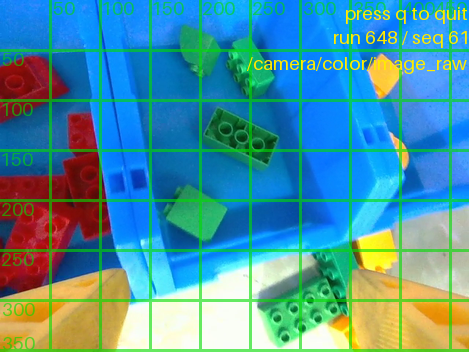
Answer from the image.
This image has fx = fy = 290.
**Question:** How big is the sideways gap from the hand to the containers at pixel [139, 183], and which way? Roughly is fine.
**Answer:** 5 centimetres left

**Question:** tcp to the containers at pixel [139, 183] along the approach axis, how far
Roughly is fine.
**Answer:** about 5 centimetres

